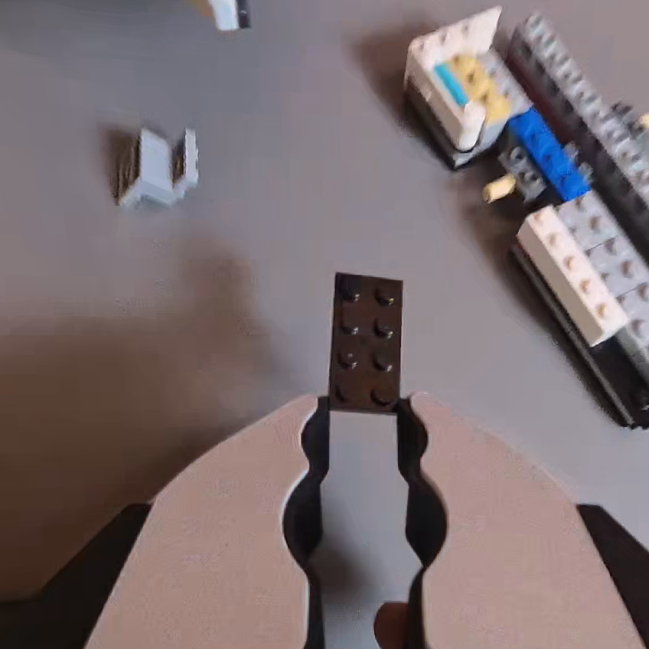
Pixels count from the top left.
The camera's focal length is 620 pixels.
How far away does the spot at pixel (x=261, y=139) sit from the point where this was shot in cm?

It's 21.5 cm away.

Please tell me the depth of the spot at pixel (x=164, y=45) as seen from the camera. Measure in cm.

It's roughly 23.1 cm from the lens.

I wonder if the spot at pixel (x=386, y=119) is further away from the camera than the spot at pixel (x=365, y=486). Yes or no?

Yes

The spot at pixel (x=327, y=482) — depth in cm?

The spot at pixel (x=327, y=482) sits about 16.6 cm away.

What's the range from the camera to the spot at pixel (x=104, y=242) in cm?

Somewhere near 19.9 cm.

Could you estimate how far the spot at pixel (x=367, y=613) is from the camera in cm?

The camera is 15.0 cm from the spot at pixel (x=367, y=613).

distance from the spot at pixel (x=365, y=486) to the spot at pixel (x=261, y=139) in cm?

11.7 cm

